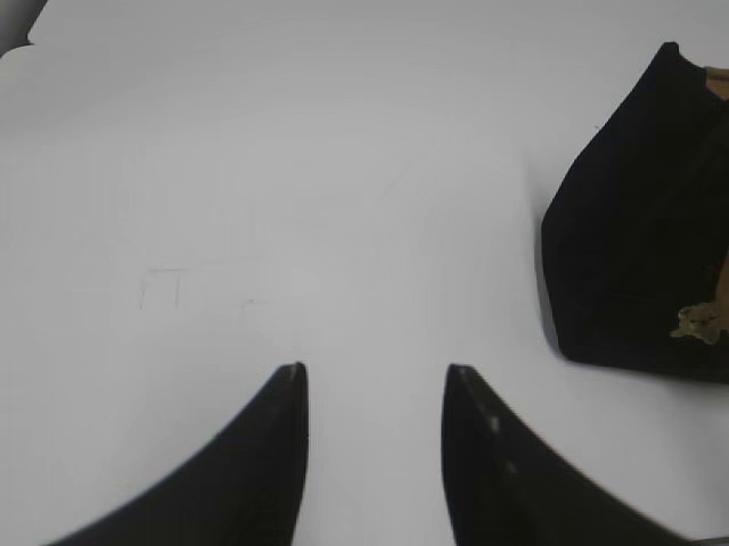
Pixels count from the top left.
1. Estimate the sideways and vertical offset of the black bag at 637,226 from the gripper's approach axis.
166 mm right; 34 mm down.
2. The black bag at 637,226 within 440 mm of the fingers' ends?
Yes.
